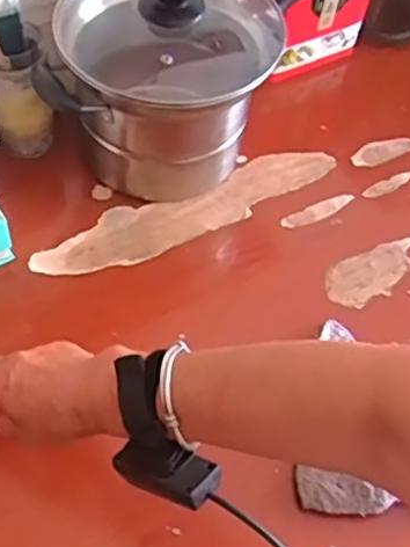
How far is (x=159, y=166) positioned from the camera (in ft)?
2.33

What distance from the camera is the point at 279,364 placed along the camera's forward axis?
0.39 m

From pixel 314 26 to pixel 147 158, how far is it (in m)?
0.26

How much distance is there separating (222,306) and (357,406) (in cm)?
32.2

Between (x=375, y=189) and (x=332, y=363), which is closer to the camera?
(x=332, y=363)

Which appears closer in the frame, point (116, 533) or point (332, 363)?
point (332, 363)

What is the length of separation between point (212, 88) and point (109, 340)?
11.87 inches

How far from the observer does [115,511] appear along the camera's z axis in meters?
0.56

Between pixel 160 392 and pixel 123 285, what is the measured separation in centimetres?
24.3

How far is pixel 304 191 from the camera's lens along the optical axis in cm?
75.4

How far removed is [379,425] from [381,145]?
50.9cm

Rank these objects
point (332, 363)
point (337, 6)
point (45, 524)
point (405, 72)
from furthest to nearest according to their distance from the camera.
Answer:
point (405, 72), point (337, 6), point (45, 524), point (332, 363)

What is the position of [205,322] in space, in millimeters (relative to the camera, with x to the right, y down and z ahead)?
(0, 46, 655)

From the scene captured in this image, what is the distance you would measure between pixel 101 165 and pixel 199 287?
165 millimetres

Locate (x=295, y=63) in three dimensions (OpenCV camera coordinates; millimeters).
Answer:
(107, -249, 839)

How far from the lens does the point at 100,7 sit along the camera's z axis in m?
0.66

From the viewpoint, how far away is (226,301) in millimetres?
671

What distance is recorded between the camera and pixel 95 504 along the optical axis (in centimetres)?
56.5

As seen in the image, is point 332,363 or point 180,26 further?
point 180,26

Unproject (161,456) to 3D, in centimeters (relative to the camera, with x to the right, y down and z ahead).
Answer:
(-2.9, 11.8, 45.6)

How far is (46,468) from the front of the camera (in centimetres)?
57.9

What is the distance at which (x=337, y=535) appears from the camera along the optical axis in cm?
55.0

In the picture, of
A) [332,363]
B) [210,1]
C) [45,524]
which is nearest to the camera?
[332,363]
